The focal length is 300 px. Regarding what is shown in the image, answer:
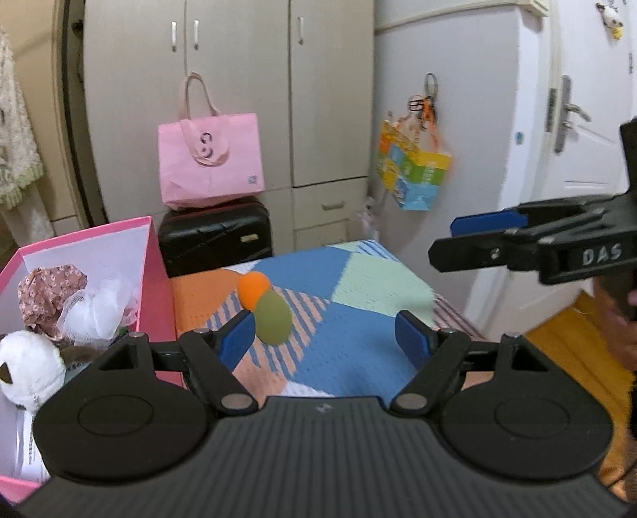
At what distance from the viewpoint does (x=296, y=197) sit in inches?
45.05

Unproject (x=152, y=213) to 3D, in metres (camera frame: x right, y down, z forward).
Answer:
(-0.587, -0.114, 0.910)

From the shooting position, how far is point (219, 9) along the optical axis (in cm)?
68.3

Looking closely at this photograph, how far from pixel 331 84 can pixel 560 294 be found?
136.4 cm

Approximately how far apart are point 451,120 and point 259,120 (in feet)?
2.03

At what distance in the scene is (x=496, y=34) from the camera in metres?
0.50

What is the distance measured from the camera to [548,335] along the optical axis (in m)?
1.08

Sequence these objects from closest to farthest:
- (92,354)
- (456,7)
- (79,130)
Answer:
1. (92,354)
2. (456,7)
3. (79,130)

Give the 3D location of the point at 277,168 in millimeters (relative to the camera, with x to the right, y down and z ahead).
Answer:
(-161, -284, 1051)

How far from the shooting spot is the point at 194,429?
4.8 centimetres

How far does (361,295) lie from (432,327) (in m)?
0.10

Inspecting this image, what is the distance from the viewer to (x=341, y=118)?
41.91 inches

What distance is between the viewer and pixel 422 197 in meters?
0.85

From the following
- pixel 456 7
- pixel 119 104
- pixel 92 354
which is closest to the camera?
pixel 92 354

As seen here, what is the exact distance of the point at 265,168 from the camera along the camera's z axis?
1031mm

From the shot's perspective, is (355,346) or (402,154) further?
(402,154)

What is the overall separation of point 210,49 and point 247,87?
0.19m

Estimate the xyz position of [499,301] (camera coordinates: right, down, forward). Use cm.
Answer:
(59.1, 18.3, 85.2)

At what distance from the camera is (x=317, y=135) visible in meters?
1.06

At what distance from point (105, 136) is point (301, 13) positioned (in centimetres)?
77.6

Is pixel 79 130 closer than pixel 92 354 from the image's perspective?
No
